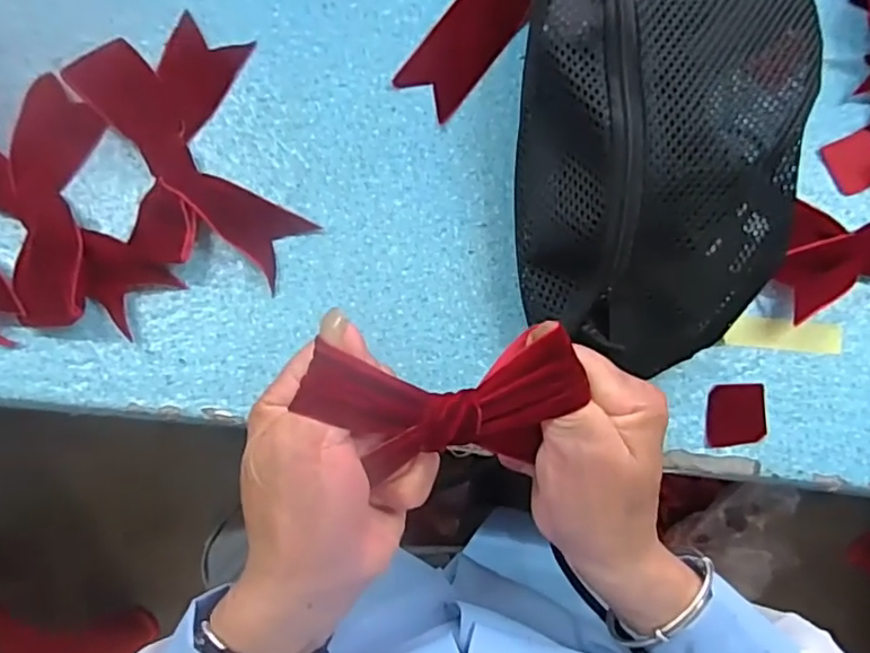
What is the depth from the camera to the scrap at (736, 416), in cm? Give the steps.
Edges: (735, 383), (735, 446)
Real size parallel to the image plane ≈ 3.6 cm
Size in pixels = 446 − 383 = 63 px
Focal length ≈ 660 px
Distance = focal length × real size ÷ size in pixels = 660 × 3.6 ÷ 63 = 37.7 cm
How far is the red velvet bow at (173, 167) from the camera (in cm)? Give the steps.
Edges: (67, 64), (272, 291)
Real size parallel to the image plane ≈ 16.3 cm
Size in pixels = √((272 − 67)² + (291 − 64)²) = 306 px
Distance = focal length × real size ÷ size in pixels = 660 × 16.3 ÷ 306 = 35.2 cm
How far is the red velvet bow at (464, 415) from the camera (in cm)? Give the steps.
Edges: (288, 409), (590, 391)
Real size parallel to the image plane ≈ 12.1 cm
Size in pixels = √((590 − 288)² + (409 − 391)²) = 303 px
Distance = focal length × real size ÷ size in pixels = 660 × 12.1 ÷ 303 = 26.4 cm
